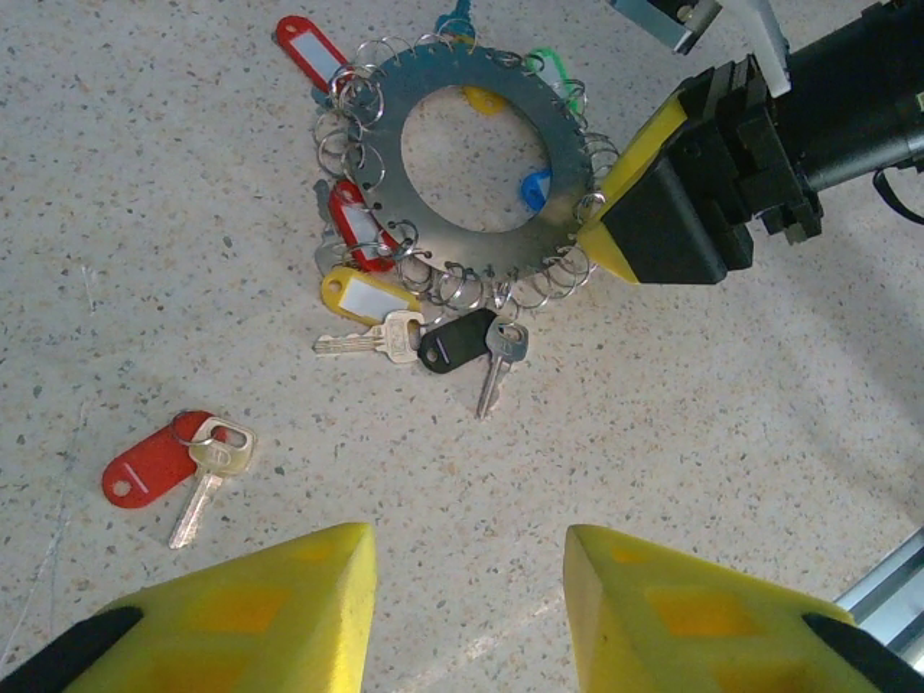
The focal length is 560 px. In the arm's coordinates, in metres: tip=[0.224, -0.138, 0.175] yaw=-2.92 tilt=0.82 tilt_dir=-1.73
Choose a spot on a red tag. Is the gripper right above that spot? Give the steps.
Red tag: pixel (149, 467)
Going straight down, the gripper lands at: (331, 521)
Offset right in the picture ~ -0.072 m
Offset up in the picture ~ 0.020 m
Picture right, in the arm's axes = (cos(yaw), sin(yaw)) = (cos(-2.92), sin(-2.92)) = (-0.976, -0.220)
Picture up, in the arm's axes = (-sin(yaw), cos(yaw)) = (0.220, -0.976)
Move = offset right * picture right + offset up * picture up = -0.072 * (-0.976, -0.220) + 0.020 * (0.220, -0.976) = (0.075, -0.004) m
New position = tip + move = (0.224, -0.138) + (0.075, -0.004) = (0.299, -0.142) m
Distance to move = sqrt(0.075**2 + (-0.004)**2) = 0.075 m
Lined up (within 0.02 m)? 0.075 >= 0.02, so no
